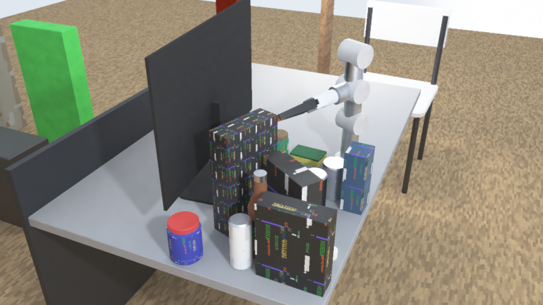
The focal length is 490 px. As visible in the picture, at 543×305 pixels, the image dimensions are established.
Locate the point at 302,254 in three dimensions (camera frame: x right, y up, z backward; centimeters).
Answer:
(6.6, -22.0, -105.4)

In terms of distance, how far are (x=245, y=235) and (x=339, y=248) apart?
0.27 m

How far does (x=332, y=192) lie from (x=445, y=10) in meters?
1.47

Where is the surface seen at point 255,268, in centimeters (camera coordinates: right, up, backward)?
(-3.7, -27.1, -113.8)

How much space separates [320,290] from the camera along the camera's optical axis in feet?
3.54

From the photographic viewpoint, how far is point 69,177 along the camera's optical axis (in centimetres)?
144.5

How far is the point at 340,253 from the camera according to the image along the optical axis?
1.21m

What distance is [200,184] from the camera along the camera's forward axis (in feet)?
4.79

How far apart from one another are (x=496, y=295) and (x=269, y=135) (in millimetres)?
1263

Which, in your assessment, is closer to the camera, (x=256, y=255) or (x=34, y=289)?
(x=256, y=255)

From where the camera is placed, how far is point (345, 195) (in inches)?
52.80

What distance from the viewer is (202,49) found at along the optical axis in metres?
1.22

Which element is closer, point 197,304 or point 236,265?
point 236,265

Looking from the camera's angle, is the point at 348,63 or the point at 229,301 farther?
the point at 229,301

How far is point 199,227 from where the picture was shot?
1.15 meters

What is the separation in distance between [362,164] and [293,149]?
0.38 meters

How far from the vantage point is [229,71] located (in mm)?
1426

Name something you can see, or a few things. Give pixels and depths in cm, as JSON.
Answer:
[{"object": "monitor", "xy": [198, 98], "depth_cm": 124.5}, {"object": "can", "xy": [240, 241], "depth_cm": 111.2}, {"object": "box", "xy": [356, 177], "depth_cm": 129.9}]
